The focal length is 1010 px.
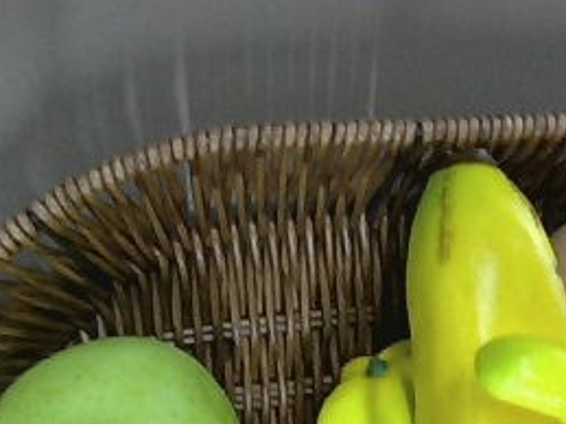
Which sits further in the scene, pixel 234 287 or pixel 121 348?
pixel 234 287

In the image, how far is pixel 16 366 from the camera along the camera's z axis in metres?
0.287

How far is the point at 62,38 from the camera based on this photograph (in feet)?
0.934

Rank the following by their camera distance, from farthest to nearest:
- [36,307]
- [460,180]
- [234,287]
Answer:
[234,287] → [36,307] → [460,180]

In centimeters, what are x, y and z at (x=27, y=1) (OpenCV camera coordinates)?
(-7.2, -5.9, 28.0)

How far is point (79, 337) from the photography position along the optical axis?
0.300 meters

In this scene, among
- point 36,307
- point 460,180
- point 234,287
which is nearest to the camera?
point 460,180

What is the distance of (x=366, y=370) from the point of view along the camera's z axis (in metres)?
0.286

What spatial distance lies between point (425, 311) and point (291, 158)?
53mm

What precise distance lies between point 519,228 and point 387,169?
4.4 centimetres

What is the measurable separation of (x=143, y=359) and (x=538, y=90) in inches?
5.84

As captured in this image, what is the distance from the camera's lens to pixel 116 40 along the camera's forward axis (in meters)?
0.288

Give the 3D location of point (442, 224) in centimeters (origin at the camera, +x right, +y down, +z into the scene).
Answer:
(4.0, 0.3, 25.7)

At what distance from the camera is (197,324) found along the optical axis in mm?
304

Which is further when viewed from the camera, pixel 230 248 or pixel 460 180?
pixel 230 248

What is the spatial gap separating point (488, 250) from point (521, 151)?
4.2cm

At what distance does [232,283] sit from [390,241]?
50mm

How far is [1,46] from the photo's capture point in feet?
0.925

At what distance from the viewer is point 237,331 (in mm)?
307

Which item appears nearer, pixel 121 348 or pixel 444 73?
pixel 121 348

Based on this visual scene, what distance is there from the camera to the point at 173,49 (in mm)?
292

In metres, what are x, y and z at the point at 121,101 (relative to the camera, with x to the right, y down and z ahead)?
(-0.047, -0.032, 0.292)
